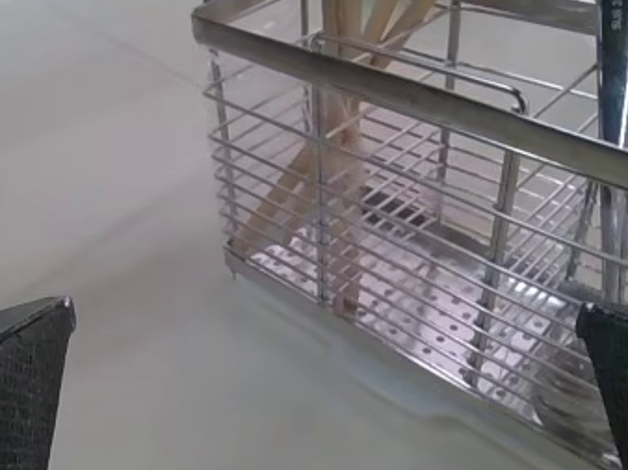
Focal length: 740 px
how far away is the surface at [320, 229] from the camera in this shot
12.1 in.
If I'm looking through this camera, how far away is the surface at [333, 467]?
11.2 in.
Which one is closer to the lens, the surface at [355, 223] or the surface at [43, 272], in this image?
The surface at [355, 223].
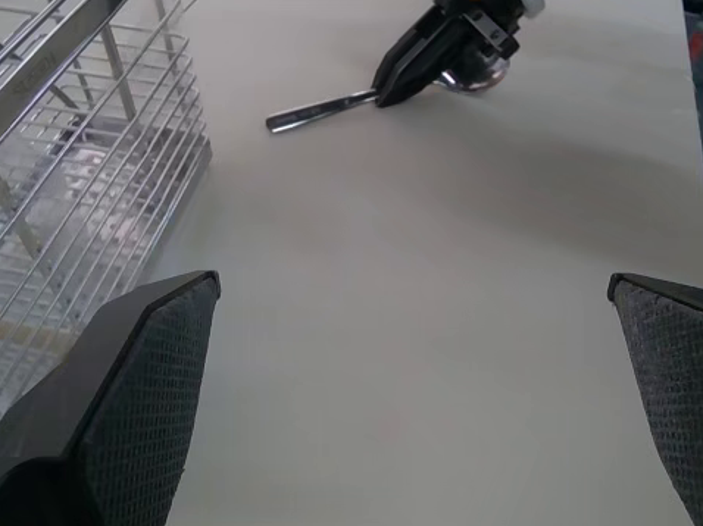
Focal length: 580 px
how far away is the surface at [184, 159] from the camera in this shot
12.6 in.
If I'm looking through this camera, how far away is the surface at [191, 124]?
11.8 in.
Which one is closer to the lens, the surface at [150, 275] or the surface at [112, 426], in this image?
The surface at [112, 426].
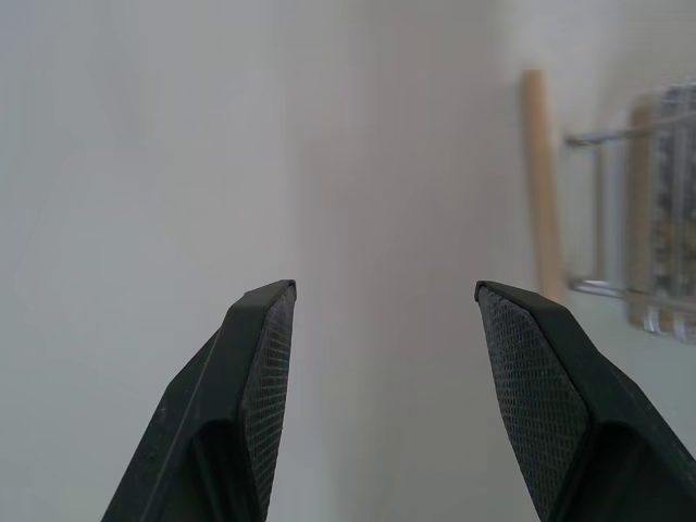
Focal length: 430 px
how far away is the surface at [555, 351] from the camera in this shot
2.6 in.
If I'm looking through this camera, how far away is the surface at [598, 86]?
6.6 in.
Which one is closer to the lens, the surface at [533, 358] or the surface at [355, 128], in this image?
The surface at [533, 358].
